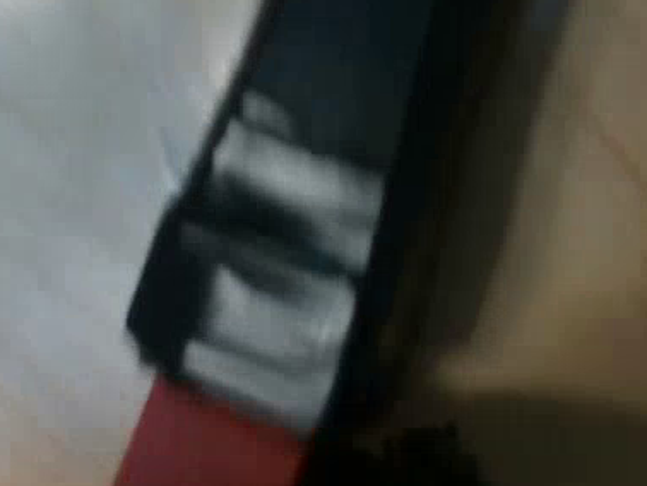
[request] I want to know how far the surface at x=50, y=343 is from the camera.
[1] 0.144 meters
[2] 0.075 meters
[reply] 1
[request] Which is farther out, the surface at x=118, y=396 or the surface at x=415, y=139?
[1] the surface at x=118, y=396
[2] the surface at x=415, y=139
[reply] 1
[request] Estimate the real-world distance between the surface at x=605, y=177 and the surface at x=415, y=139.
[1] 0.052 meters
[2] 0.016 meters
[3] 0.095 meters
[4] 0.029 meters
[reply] 4
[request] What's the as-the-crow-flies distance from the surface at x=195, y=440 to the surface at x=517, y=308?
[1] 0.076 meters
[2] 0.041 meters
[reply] 2
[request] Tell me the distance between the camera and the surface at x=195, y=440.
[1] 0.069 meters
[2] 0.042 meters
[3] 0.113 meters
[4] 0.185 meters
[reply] 3
